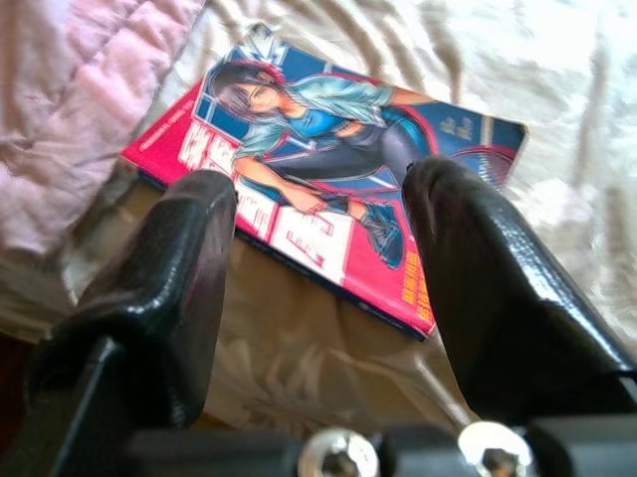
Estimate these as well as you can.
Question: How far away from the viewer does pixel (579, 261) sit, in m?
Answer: 0.228 metres.

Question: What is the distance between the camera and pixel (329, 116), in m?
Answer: 0.266 metres.

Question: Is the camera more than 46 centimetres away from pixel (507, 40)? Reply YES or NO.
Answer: NO.

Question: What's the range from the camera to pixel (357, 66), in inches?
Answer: 12.1 inches.

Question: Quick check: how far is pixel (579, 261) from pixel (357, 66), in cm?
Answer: 20.6 centimetres.

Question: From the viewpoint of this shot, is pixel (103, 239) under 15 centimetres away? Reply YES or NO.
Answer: NO.

